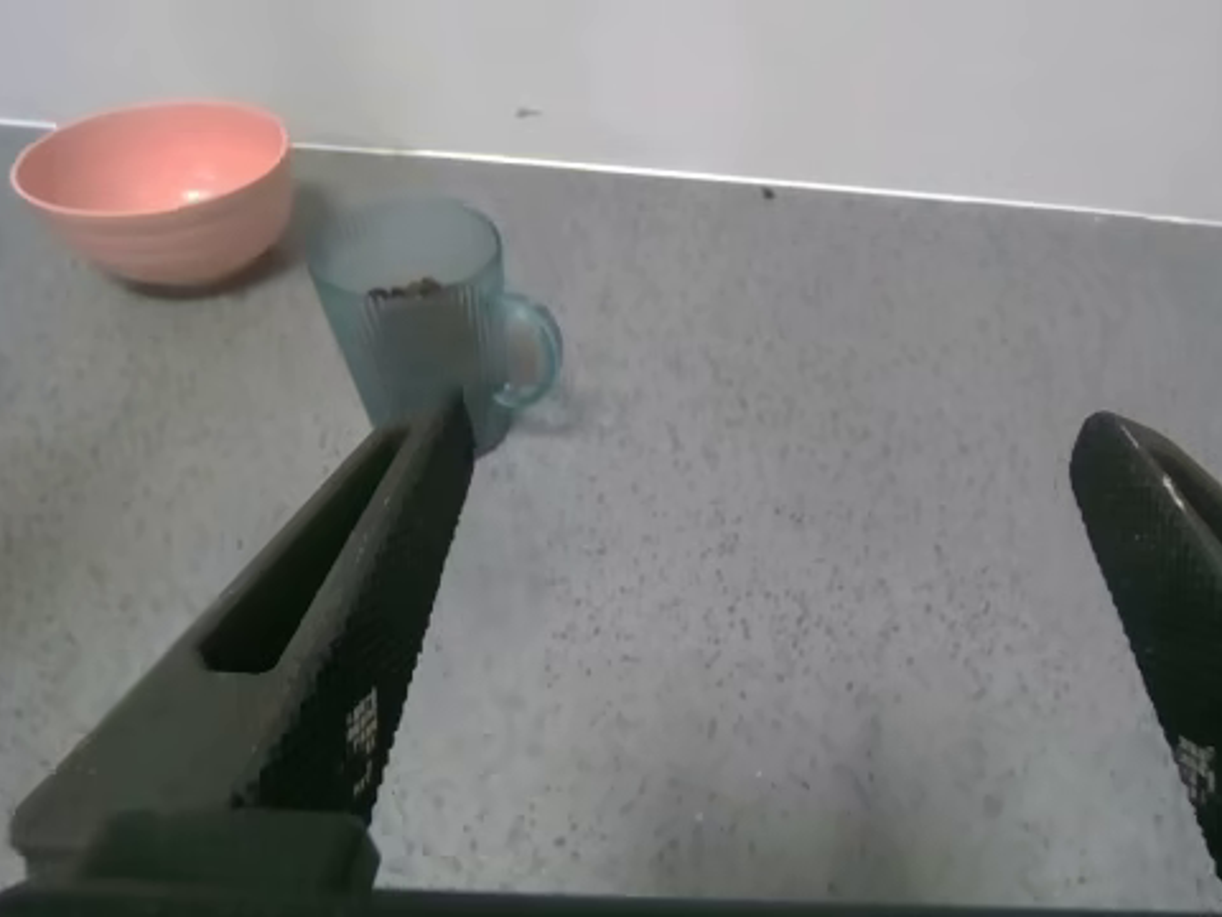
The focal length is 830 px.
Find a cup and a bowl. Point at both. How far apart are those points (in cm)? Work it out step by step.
Cup: at (416, 312), depth ≈ 35.0 cm
Bowl: at (151, 187), depth ≈ 54.0 cm
Gap across the image ≈ 27.0 cm
Depth gap = 54.0 - 35.0 = 19.0 cm
Distance = √(gap across the image² + depth gap²) = √(27.0² + 19.0²) = 33.0 cm
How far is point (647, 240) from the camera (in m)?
0.59
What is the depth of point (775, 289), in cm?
55.6
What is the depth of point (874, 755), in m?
0.33
